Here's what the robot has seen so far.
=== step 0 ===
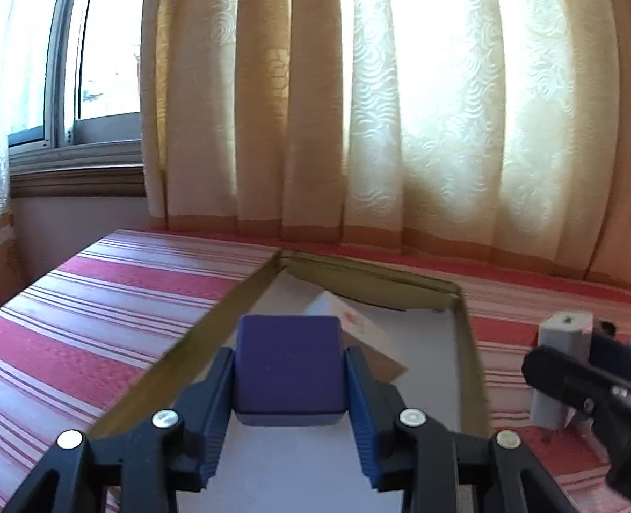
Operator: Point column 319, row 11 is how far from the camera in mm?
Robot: 352
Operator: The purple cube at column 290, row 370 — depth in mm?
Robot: 105
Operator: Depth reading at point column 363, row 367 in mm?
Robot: 103
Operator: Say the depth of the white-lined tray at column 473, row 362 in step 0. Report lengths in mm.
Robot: 214
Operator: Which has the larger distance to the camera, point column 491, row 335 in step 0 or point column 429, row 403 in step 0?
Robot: point column 491, row 335 in step 0
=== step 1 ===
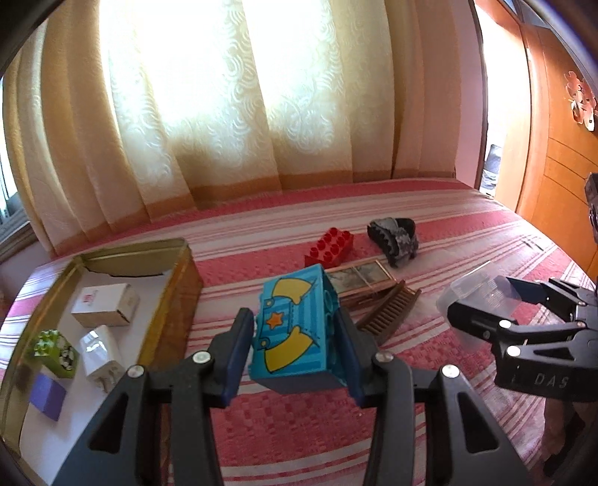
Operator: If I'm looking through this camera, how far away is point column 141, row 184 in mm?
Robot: 318
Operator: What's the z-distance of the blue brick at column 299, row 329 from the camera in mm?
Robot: 102
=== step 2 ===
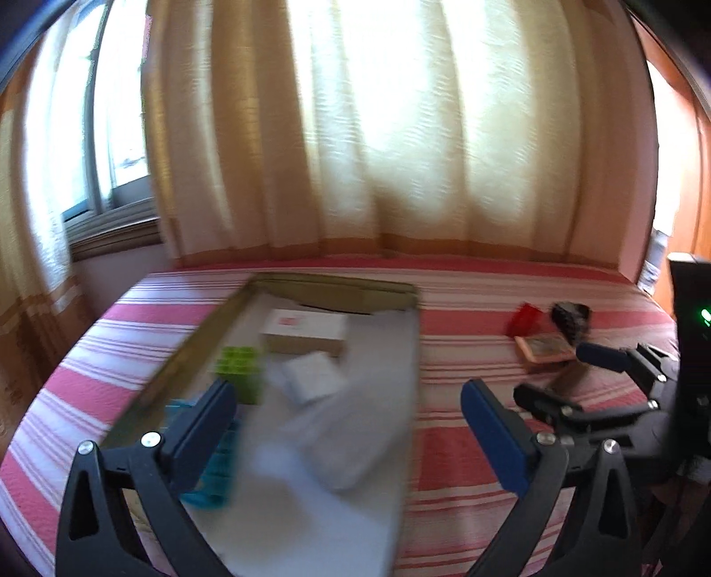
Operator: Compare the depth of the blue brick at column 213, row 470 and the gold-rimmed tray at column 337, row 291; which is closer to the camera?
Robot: blue brick
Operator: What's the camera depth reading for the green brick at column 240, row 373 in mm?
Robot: 187
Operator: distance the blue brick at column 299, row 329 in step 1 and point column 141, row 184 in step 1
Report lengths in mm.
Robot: 374
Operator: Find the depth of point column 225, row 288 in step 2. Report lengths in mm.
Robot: 397
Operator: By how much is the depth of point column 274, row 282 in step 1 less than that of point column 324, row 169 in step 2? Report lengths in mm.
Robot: 242
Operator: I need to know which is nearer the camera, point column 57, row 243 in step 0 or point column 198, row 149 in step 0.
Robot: point column 198, row 149 in step 0
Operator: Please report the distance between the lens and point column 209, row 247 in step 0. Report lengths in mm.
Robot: 465
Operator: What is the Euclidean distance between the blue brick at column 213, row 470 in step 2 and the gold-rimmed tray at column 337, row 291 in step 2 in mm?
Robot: 226
